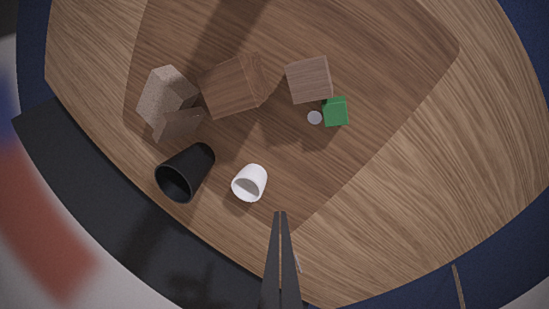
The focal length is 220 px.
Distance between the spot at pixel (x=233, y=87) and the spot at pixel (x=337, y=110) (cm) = 12
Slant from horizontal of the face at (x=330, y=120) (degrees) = 0
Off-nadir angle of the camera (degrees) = 34
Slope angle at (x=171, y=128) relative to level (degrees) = 73
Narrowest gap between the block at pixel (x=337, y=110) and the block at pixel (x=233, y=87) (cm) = 6
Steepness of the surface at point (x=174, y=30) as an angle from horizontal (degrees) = 0
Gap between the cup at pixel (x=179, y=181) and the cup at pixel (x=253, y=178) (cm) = 4
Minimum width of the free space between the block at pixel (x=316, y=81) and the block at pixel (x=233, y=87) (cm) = 3
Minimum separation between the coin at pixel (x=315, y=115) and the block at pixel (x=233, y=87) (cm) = 5
